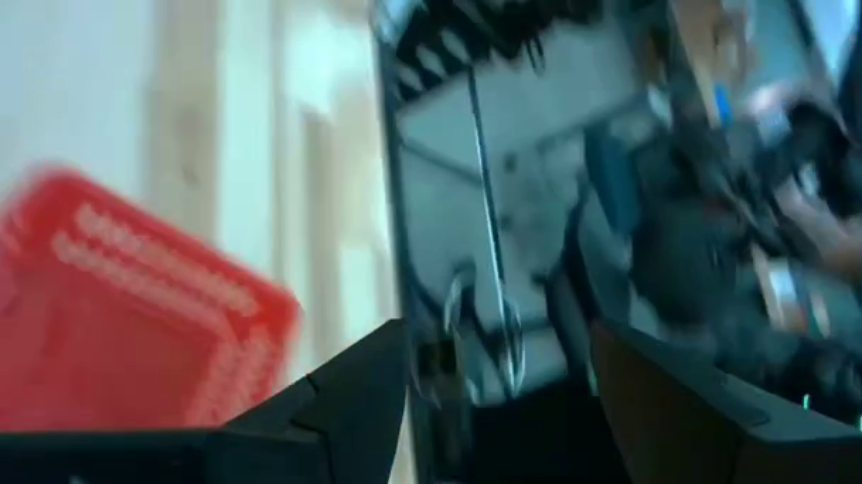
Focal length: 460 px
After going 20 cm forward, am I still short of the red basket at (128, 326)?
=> No
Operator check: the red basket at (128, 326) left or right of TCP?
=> left
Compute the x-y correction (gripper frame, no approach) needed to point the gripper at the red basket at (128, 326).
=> Left 16.3 cm / down 4.5 cm
